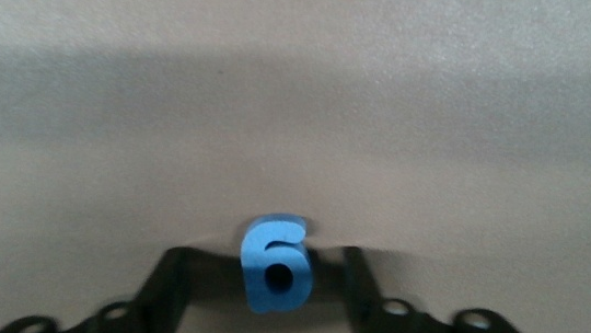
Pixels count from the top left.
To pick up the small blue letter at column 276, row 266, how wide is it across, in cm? The small blue letter at column 276, row 266: about 2.3 centimeters.
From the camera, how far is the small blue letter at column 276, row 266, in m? 0.152 meters.
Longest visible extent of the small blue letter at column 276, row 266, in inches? My estimate is 1.3 inches.
